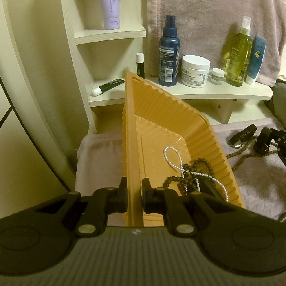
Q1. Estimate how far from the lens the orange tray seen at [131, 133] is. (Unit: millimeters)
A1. It's roughly 166 mm from the lens.

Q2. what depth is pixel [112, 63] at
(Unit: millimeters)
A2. I'd say 353 mm.

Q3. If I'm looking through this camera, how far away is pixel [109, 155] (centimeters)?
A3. It's about 34.6 cm away.

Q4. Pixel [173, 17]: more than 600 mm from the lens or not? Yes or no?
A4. No

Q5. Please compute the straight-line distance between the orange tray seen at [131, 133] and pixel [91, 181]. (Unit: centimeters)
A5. Around 18.2 cm.

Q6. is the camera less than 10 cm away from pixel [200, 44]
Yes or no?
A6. No

